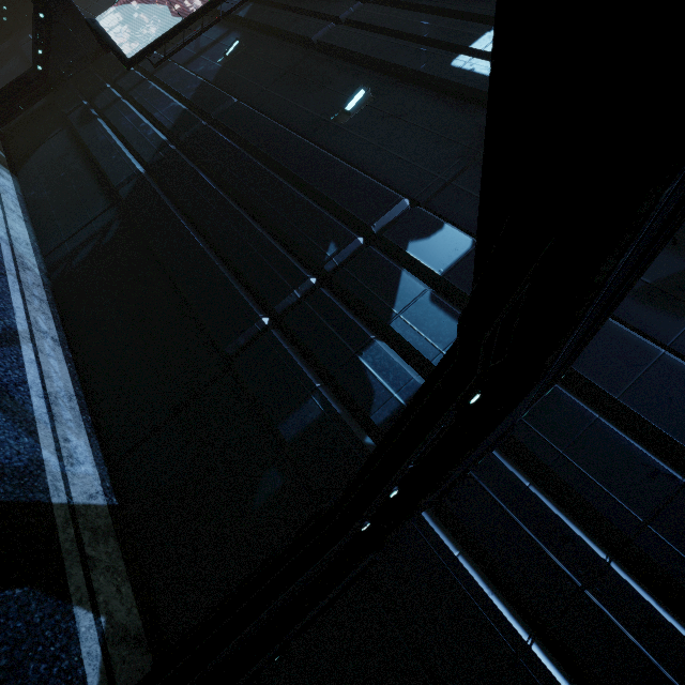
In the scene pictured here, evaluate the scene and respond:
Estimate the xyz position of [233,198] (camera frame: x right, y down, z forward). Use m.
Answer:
(-2.16, -2.87, 6.82)

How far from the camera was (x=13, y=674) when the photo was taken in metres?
2.56

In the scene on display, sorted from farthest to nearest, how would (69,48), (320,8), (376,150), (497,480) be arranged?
(69,48) > (320,8) > (376,150) > (497,480)

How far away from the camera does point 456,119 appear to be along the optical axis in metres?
6.00

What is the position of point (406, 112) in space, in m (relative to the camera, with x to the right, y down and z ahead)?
(1.20, -4.34, 6.48)

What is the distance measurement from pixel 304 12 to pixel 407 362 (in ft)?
35.4

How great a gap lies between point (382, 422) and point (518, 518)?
1.53 meters

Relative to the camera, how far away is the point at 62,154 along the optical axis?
10172 millimetres

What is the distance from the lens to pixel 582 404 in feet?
11.1

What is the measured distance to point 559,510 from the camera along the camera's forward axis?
3.09 m

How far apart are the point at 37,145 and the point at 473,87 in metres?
13.3

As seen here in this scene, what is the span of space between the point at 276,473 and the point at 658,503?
12.1ft

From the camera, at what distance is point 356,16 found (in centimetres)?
830

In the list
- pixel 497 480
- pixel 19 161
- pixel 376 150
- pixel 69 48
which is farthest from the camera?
pixel 69 48

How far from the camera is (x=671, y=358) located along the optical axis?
10.9 ft

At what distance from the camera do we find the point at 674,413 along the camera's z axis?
3.12 metres

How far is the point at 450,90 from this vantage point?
6.23m

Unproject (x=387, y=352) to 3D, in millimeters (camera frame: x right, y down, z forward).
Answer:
(556, 124, 4188)

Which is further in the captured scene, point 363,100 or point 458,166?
point 363,100

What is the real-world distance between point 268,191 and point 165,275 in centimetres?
246

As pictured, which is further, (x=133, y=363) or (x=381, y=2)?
(x=381, y=2)

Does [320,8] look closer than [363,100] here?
No

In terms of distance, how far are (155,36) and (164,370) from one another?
14232mm
